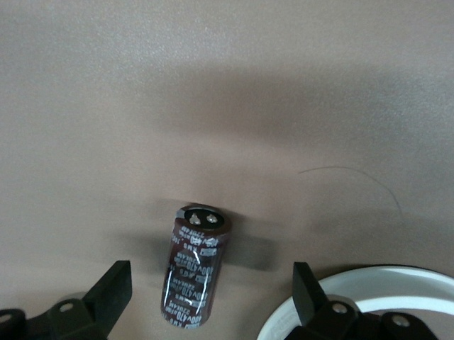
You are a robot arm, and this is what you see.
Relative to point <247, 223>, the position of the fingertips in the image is lower.
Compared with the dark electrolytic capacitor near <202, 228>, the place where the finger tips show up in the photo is lower.
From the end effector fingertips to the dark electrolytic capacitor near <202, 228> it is 0.05 metres.
